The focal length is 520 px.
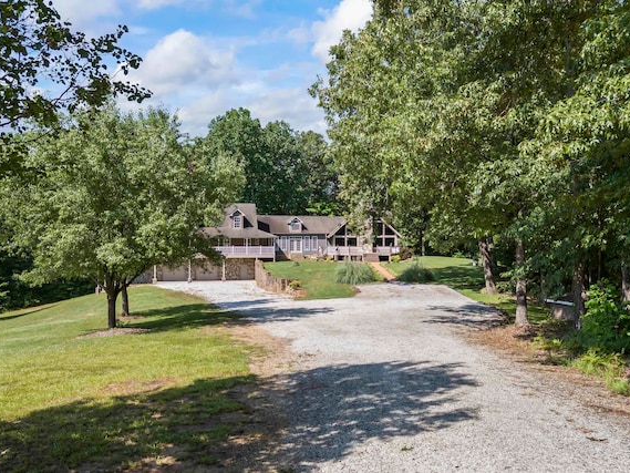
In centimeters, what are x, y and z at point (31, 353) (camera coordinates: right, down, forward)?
(-818, 339, 1501)

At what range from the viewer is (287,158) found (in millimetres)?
71517

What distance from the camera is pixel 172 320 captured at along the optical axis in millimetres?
21825

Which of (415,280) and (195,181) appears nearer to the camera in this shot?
(195,181)

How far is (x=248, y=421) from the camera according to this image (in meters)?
7.35

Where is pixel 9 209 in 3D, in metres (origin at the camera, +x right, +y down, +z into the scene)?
(-9.89, -0.86, 16.82)

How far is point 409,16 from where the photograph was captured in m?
18.2

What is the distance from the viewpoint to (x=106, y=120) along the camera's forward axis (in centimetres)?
1798

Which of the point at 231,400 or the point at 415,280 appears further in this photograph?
the point at 415,280

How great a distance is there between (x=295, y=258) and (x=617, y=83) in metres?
48.2

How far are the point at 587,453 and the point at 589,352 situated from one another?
576 centimetres

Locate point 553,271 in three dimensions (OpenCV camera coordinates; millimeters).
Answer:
(6248, 931, 13854)

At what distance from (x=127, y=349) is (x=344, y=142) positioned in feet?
32.5

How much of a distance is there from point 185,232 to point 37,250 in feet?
15.6

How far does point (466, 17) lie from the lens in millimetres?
14411

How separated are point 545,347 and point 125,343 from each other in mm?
11487

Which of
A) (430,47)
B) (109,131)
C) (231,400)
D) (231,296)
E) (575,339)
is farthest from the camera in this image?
(231,296)

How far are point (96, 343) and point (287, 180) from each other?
55.7m

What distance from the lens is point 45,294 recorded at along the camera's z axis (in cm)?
4645

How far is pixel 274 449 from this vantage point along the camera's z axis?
20.5 ft

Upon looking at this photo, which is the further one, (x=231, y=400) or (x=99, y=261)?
(x=99, y=261)

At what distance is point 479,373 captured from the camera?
1025 centimetres

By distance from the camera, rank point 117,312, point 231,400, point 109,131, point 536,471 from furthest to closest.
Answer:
point 117,312 > point 109,131 > point 231,400 > point 536,471
